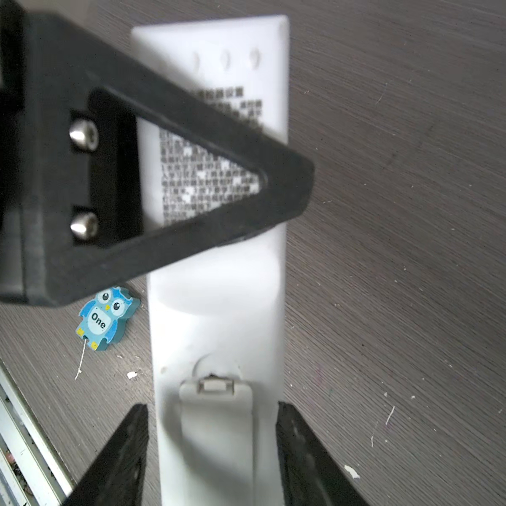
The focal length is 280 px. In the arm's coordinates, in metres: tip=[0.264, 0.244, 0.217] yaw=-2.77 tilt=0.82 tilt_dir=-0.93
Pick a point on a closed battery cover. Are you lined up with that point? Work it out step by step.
Closed battery cover: at (216, 421)
Going straight down, the gripper lands at: (211, 417)
Offset right in the image: about 0.002 m
Offset up in the image: about -0.001 m
Image right, in the arm's axes = (cos(yaw), sin(yaw)) = (cos(-2.77), sin(-2.77)) = (-0.932, -0.363)
Image up, in the arm's axes = (-sin(yaw), cos(yaw)) = (0.363, -0.932)
Move = offset right * image right + offset up * image up = 0.002 * (-0.932, -0.363) + (-0.001) * (0.363, -0.932) = (-0.002, 0.000) m
Target = tip + move = (0.264, 0.244) + (-0.002, 0.000) = (0.262, 0.244) m
Length of the move = sqrt((-0.002)^2 + 0.000^2) = 0.002 m
Lined up (within 0.02 m)? 0.002 < 0.02, so yes
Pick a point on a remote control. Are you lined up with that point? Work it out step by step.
Remote control: at (222, 307)
Going straight down, the gripper lands at: (211, 417)
Offset right in the image: about 0.007 m
Offset up in the image: about 0.033 m
Image right, in the arm's axes = (cos(yaw), sin(yaw)) = (cos(-2.77), sin(-2.77)) = (-0.932, -0.363)
Image up, in the arm's axes = (-sin(yaw), cos(yaw)) = (0.363, -0.932)
Move = offset right * image right + offset up * image up = 0.007 * (-0.932, -0.363) + 0.033 * (0.363, -0.932) = (0.005, -0.033) m
Target = tip + move = (0.264, 0.244) + (0.005, -0.033) = (0.269, 0.211) m
Length of the move = sqrt(0.005^2 + (-0.033)^2) = 0.033 m
Lined up (within 0.02 m)? 0.033 >= 0.02, so no
